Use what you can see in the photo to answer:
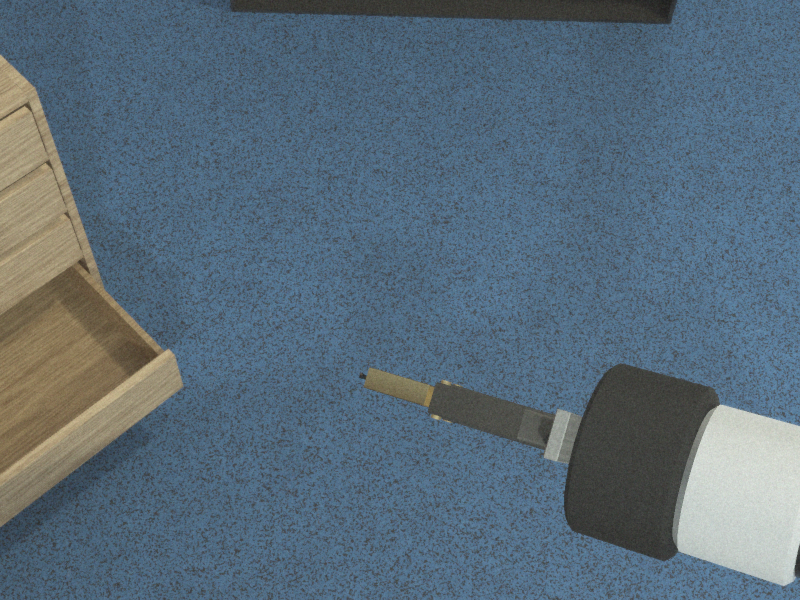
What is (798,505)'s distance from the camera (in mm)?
475

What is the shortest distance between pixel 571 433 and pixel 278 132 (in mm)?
1418

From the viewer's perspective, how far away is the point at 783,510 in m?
0.48

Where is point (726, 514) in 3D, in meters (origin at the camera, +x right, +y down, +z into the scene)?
(0.128, 0.084, 0.486)

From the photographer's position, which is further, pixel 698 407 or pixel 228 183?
pixel 228 183

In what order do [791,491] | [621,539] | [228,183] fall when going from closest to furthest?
[791,491] < [621,539] < [228,183]

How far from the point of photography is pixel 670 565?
4.957ft

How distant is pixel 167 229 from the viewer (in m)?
1.76

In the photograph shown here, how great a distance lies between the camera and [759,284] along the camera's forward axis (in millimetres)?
1730

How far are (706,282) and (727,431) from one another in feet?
4.17

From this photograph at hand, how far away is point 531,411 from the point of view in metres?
0.51

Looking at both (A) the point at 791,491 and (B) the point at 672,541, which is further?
(B) the point at 672,541

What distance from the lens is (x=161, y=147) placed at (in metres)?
1.84

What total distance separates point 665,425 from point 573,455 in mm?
39

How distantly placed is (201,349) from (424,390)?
3.780 feet

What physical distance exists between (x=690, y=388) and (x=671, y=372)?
116.8cm

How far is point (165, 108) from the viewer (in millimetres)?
1884

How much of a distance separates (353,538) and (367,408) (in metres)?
0.18

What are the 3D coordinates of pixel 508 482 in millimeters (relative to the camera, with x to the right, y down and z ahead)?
(137, 230, 1566)

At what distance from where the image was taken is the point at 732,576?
1.50 metres

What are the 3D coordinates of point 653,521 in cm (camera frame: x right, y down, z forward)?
(10.1, 8.8, 49.5)

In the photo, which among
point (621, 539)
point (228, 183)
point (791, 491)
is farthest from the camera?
point (228, 183)
